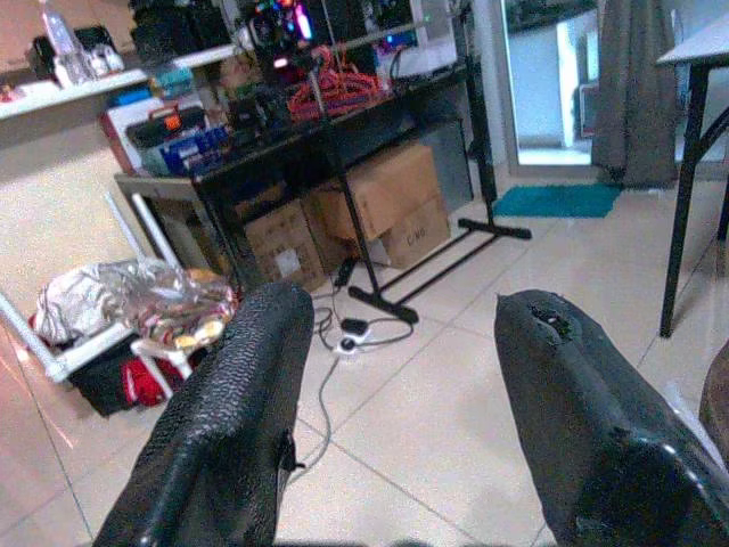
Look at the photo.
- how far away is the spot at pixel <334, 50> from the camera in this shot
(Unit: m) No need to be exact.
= 1.4
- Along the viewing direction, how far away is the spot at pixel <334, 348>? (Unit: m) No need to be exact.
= 1.6
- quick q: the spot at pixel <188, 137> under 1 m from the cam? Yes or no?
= No.
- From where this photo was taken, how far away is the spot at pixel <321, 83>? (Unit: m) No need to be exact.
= 1.4
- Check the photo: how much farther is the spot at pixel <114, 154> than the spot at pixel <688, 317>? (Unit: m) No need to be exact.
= 0.4
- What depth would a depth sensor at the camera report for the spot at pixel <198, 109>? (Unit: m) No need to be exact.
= 1.6
